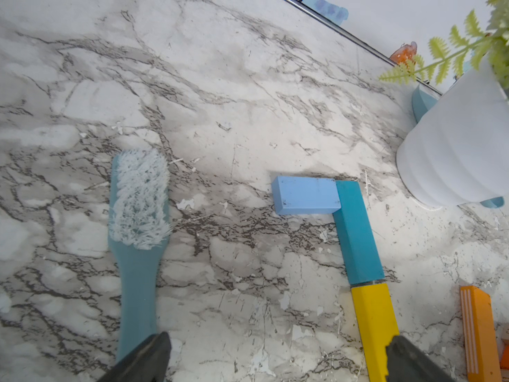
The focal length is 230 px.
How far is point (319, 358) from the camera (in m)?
0.18
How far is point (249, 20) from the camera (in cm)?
27.7
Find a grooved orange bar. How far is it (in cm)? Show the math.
Pixel: (482, 363)
Edges: (464, 341), (495, 337)
Size in the image = sqrt((495 - 464)^2 + (341 - 337)^2) = 31 px
True size: about 3.2 cm
Distance from the camera = focal length * true size / size in the image = 230 * 3.2 / 31 = 23.7 cm
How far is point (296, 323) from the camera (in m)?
0.18
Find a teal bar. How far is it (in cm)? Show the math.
Pixel: (358, 247)
Edges: (342, 181), (367, 282)
Size in the image = sqrt((367 - 342)^2 + (282 - 181)^2) = 104 px
True size: about 8.9 cm
Distance from the camera = focal length * true size / size in the image = 230 * 8.9 / 104 = 19.7 cm
